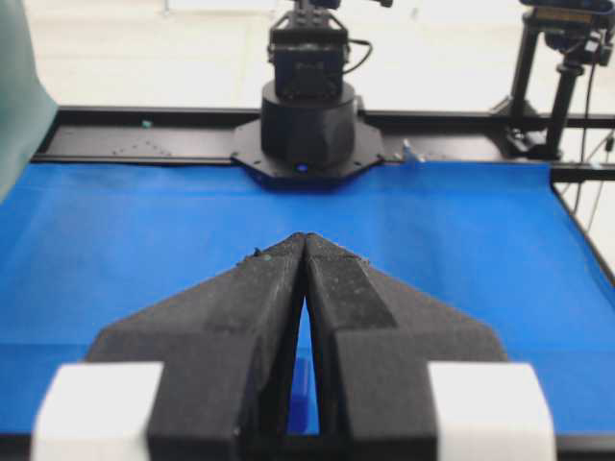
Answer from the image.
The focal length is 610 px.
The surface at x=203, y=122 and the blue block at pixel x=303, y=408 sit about 57.9 cm from each other.
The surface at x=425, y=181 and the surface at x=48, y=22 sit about 292.8 cm from each other.
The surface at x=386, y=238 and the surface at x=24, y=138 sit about 49.3 cm from each other.
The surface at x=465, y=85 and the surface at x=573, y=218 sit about 150.7 cm from each other.
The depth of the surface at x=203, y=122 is 91.8 cm.
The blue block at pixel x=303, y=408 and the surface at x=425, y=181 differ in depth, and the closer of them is the blue block at pixel x=303, y=408.
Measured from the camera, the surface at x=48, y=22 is 311.0 cm away.
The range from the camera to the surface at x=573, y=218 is 69.7 cm.
